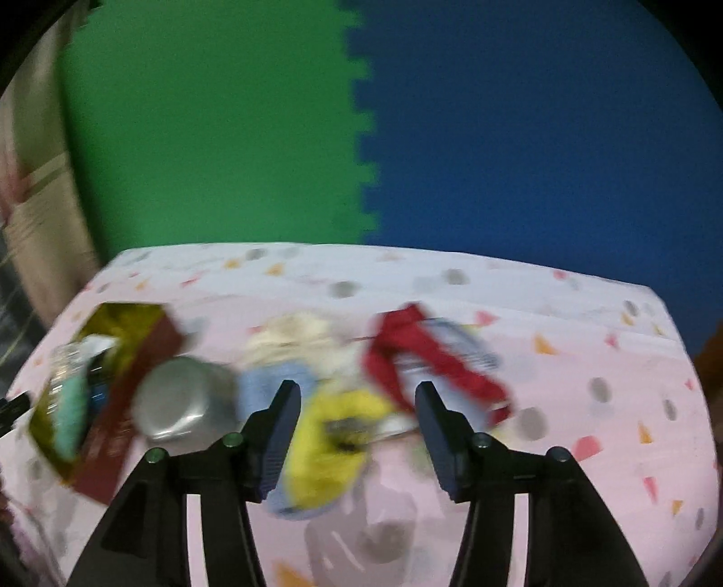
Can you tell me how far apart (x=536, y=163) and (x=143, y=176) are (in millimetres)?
684

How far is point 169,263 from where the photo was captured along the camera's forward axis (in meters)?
0.420

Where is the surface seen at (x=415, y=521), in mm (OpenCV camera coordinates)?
(39, 142, 146)

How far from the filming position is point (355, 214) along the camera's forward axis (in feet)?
1.269

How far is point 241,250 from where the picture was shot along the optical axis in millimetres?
415

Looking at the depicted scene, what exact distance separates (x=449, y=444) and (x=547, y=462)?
0.034 metres

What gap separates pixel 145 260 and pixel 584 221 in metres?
0.783

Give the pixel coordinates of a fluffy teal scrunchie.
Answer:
[72,416]

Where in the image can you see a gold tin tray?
(113,321)

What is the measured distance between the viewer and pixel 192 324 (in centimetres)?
30.0

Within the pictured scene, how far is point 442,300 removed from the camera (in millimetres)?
301

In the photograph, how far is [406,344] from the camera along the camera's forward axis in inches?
6.80

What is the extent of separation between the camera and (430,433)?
0.298 ft

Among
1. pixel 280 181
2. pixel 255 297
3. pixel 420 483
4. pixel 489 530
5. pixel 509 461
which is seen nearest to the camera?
pixel 489 530

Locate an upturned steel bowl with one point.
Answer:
[181,402]

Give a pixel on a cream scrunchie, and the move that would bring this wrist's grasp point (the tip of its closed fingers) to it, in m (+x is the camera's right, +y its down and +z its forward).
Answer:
(294, 334), offset (-0.058, -0.016, 0.118)

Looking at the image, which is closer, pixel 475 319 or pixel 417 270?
pixel 475 319

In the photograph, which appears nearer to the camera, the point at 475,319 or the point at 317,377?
the point at 317,377

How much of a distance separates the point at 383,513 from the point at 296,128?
0.429 m

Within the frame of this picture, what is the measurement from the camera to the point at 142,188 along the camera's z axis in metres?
0.408

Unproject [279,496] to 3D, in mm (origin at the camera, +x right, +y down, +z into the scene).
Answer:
(-46, 109, 133)
